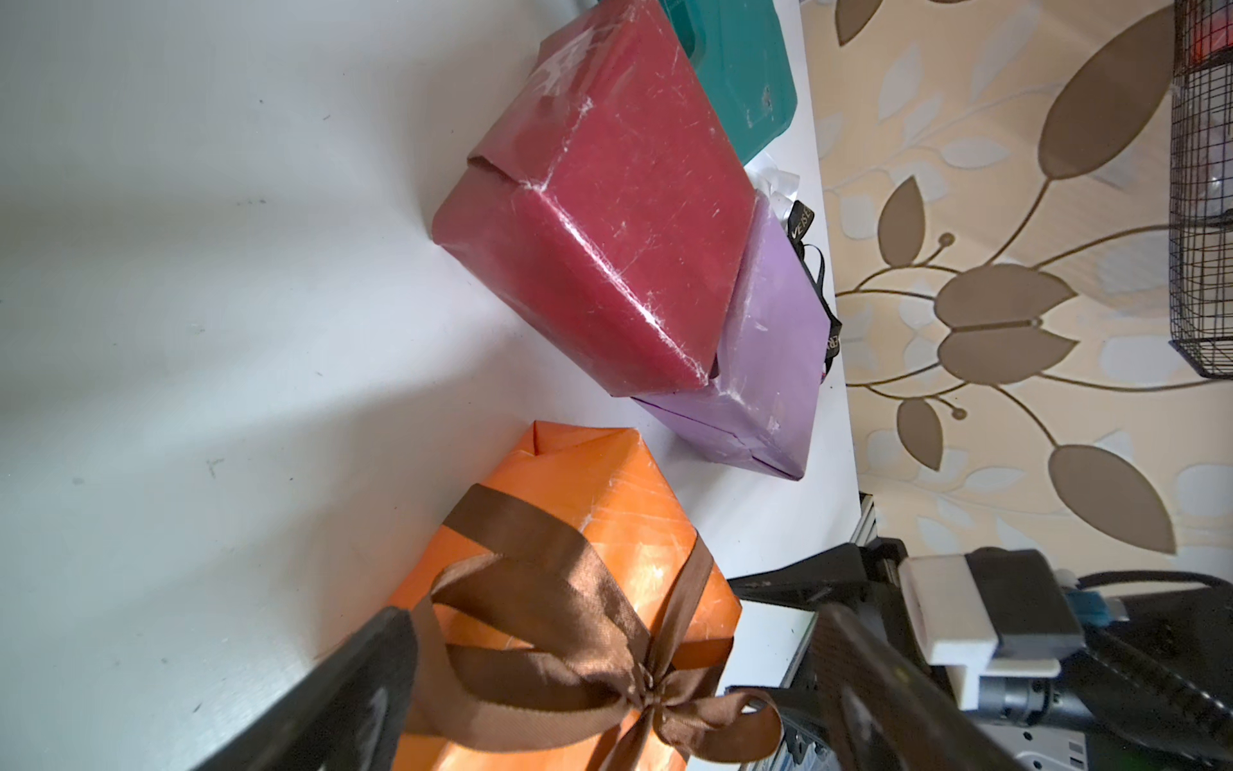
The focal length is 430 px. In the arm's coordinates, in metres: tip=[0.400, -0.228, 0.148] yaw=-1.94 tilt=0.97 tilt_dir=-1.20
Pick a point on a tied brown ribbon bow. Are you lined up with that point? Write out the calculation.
Tied brown ribbon bow: at (541, 697)
Where the gripper would land if it went straight down: (392, 540)
Offset right in the image ≈ 0.018 m
Offset up in the image ≈ -0.037 m
Image right, in the arm's axes = (cos(yaw), sin(yaw)) = (cos(-1.94), sin(-1.94)) = (-0.361, -0.933)
Image up, in the arm's axes = (-sin(yaw), cos(yaw)) = (0.933, -0.361)
Move = offset right × image right + offset up × image up = 0.018 × (-0.361, -0.933) + (-0.037) × (0.933, -0.361) = (-0.041, -0.003) m
Goal = tip + move = (0.400, -0.228) + (-0.041, -0.003) = (0.359, -0.231) m
Length of the move = √((-0.041)² + (-0.003)²) = 0.041 m
Lined up (within 0.02 m)? 0.041 ≥ 0.02, so no
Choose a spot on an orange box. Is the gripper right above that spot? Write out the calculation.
Orange box: at (588, 475)
Where the gripper would land if it went straight down: (392, 540)
Offset right in the image ≈ 0.046 m
Offset up in the image ≈ 0.025 m
Image right, in the arm's axes = (cos(yaw), sin(yaw)) = (cos(-1.94), sin(-1.94)) = (-0.361, -0.933)
Image up, in the arm's axes = (-sin(yaw), cos(yaw)) = (0.933, -0.361)
Move = offset right × image right + offset up × image up = 0.046 × (-0.361, -0.933) + 0.025 × (0.933, -0.361) = (0.007, -0.052) m
Goal = tip + move = (0.400, -0.228) + (0.007, -0.052) = (0.407, -0.280) m
Length of the move = √(0.007² + (-0.052)²) = 0.052 m
Lined up (within 0.02 m)? 0.052 ≥ 0.02, so no
